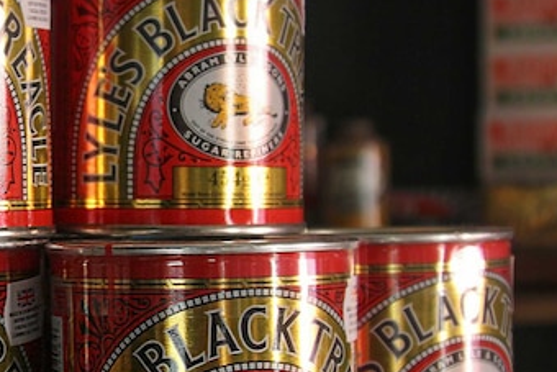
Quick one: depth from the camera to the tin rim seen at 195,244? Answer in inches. 22.1 in
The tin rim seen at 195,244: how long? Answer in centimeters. 7.8 cm
